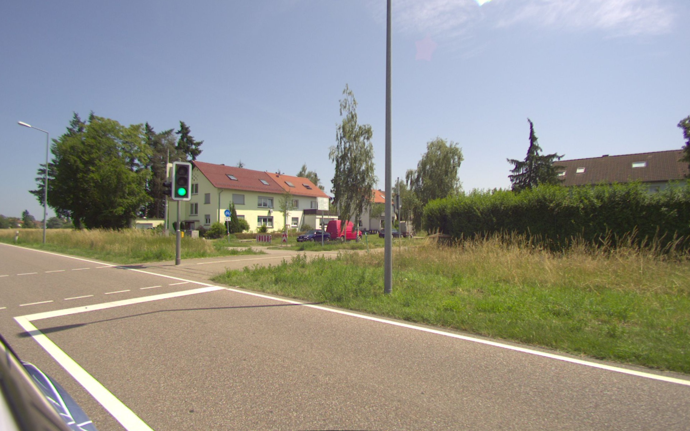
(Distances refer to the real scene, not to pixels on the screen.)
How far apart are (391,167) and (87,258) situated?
55.5 feet

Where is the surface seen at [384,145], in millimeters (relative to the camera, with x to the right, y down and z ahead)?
(873, -1292, 6942)

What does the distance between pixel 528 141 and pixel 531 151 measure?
1.07m

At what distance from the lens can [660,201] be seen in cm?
1346

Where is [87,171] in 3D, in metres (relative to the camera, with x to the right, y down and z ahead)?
(-36.72, -5.99, 52.20)

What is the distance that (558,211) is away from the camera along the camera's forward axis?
15.6 m

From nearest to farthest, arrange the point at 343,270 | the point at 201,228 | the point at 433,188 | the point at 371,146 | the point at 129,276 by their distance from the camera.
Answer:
the point at 343,270, the point at 129,276, the point at 371,146, the point at 433,188, the point at 201,228

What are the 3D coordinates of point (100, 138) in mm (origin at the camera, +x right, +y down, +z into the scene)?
(-36582, -11192, 54789)

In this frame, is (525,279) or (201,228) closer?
(525,279)

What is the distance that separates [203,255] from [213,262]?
3.59ft

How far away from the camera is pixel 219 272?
37.7 feet

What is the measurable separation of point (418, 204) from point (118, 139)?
50.4 meters

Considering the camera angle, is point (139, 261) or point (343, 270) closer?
point (343, 270)

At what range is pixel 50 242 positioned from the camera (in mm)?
27889

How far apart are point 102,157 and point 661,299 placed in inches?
2465

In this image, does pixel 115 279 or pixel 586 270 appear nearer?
pixel 586 270

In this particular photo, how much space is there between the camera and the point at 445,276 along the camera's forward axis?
30.7ft

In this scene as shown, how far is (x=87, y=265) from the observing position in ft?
46.5

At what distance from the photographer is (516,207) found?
1683 cm

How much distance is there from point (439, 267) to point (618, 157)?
4413 cm

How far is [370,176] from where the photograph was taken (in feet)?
84.8

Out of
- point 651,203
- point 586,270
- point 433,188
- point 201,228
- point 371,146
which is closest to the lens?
point 586,270

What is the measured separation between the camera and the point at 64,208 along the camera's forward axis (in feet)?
168
